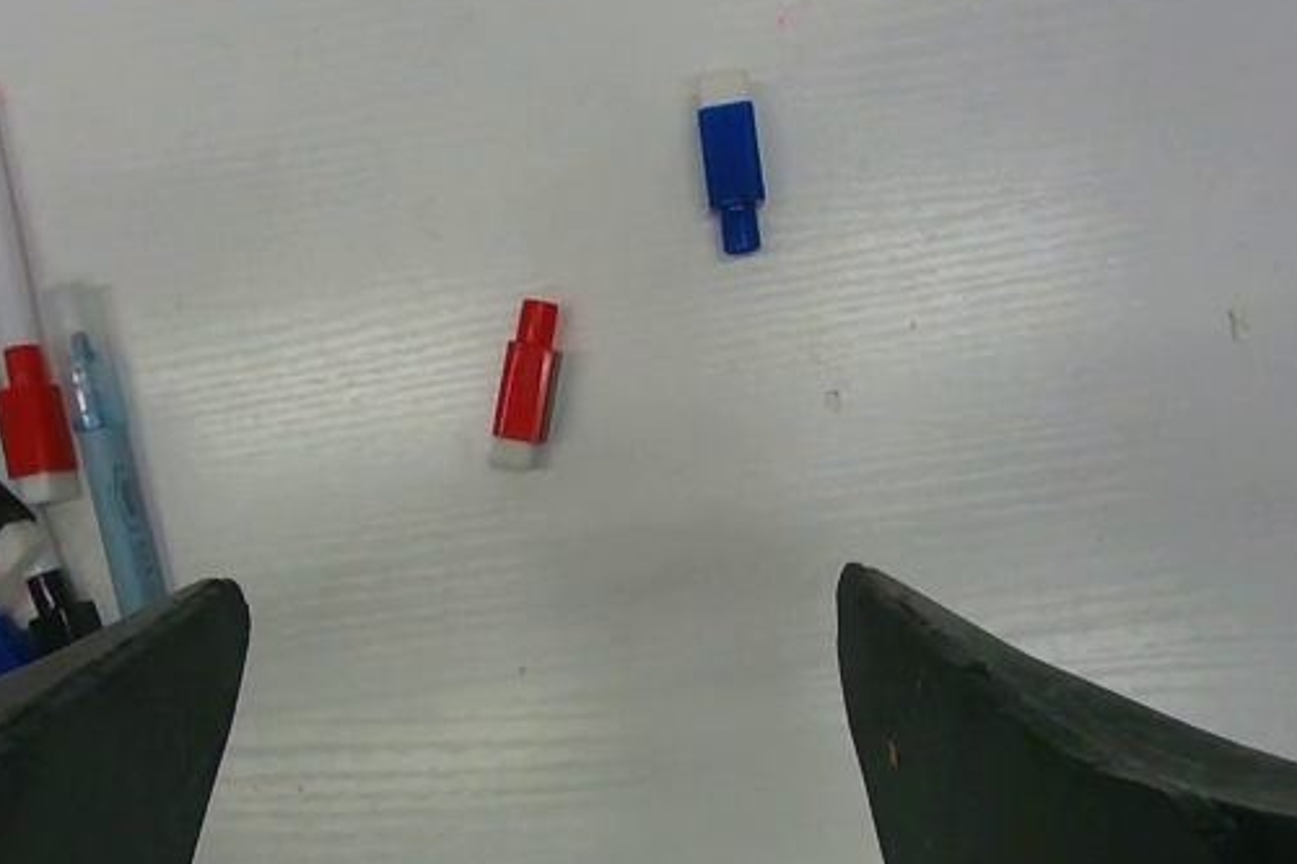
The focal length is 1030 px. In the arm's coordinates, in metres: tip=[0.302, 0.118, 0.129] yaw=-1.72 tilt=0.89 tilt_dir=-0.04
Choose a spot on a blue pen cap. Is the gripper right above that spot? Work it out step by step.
Blue pen cap: pixel (732, 162)
Spot straight below the gripper: (612, 546)
Error right in the picture ≈ 0.030 m
Error up in the picture ≈ 0.088 m
Picture right, in the arm's axes = (cos(yaw), sin(yaw)) = (cos(-1.72), sin(-1.72)) = (-0.149, -0.989)
Picture up, in the arm's axes = (-sin(yaw), cos(yaw)) = (0.989, -0.149)
Move = error right × picture right + error up × picture up = 0.030 × (-0.149, -0.989) + 0.088 × (0.989, -0.149) = (0.083, -0.043) m
Target = tip + move = (0.302, 0.118) + (0.083, -0.043) = (0.385, 0.075) m
Distance to move = √(0.083² + (-0.043)²) = 0.093 m
Lined up (within 0.02 m)? 0.093 ≥ 0.02, so no
